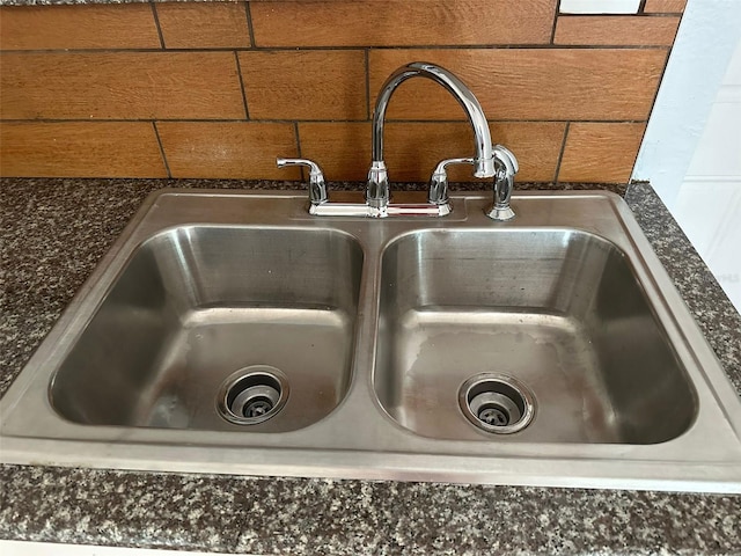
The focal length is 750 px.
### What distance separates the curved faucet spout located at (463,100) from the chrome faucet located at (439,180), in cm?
16.5 cm

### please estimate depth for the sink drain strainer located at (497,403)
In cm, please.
108.1 cm

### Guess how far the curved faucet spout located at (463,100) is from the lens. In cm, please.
98.3 cm

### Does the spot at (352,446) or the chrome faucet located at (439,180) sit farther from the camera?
The chrome faucet located at (439,180)

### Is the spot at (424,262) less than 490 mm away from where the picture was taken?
No

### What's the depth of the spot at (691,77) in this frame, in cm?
111.3 cm

